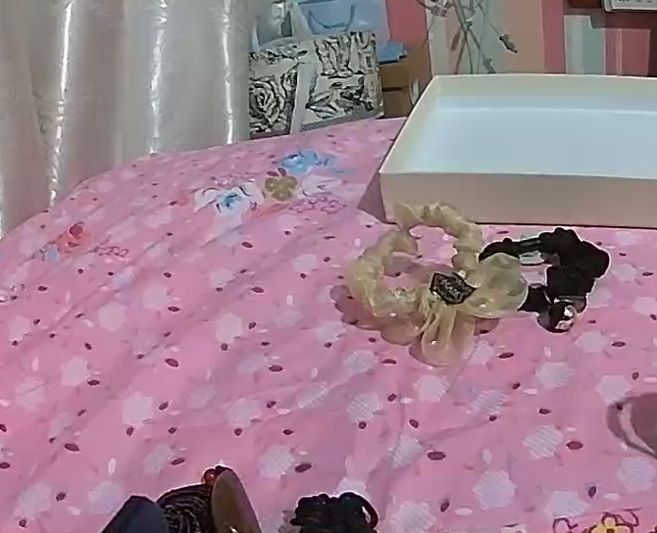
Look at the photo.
Depth estimate for the point at x=99, y=446, please. Report lengths in m. Digits only.
0.242

depth from camera for the point at x=610, y=1
Report lengths in m. Digits only.
1.047

What's the distance between the point at x=635, y=207 and the point at x=571, y=1? Report lengths in m. Digits only.
0.996

Give me the range from the camera to the point at x=230, y=168. Report lengths in m. Digits only.
0.507

Compute the depth of the point at x=571, y=1 in camera coordinates. Report lengths in m. Digits only.
1.100

Which is nearer to us in this shot, the point at x=14, y=64 or the point at x=218, y=63?
point at x=14, y=64

